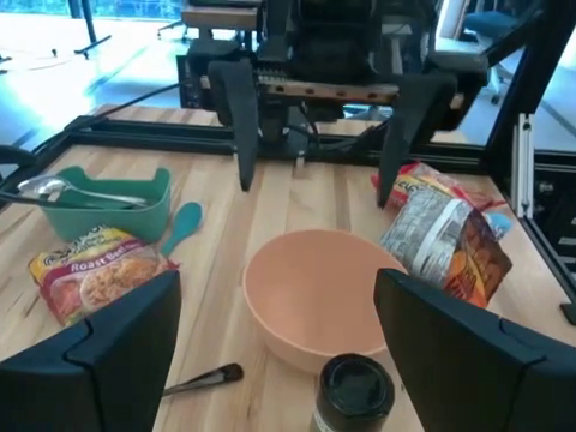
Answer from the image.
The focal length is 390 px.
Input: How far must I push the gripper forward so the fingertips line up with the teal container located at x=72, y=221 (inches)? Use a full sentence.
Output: The fingertips would come level with the teal container located at x=72, y=221 after a forward move of 13.2 inches.
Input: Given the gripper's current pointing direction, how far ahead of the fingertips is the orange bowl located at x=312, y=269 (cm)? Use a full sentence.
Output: Looking down the gripper's axis, the fingertips are behind the orange bowl located at x=312, y=269 by 27.3 centimeters.
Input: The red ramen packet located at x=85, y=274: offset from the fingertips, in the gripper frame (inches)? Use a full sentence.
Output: Move 6.7 inches to the left, 4.9 inches down and 9.5 inches forward.
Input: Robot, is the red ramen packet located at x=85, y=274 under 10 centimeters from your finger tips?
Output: No.
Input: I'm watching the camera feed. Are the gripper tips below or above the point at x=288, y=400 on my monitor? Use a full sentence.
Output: In the image, the gripper tips are above the point at x=288, y=400.
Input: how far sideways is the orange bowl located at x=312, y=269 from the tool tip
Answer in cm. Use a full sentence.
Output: I need to move sideways to line up with the orange bowl located at x=312, y=269, and the move is 5.5 centimeters to the right.
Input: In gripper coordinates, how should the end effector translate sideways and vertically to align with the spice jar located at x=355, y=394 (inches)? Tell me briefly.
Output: Move 2.1 inches to the right and 4.7 inches down.
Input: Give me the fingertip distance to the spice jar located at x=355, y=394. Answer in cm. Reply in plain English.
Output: Straight-line range from the fingertips to the spice jar located at x=355, y=394: 15.5 centimeters.
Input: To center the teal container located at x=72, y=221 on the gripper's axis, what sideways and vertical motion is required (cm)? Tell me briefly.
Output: Go 22.2 centimeters to the left and 10.3 centimeters down.
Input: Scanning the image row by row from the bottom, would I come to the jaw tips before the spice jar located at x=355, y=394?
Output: No.
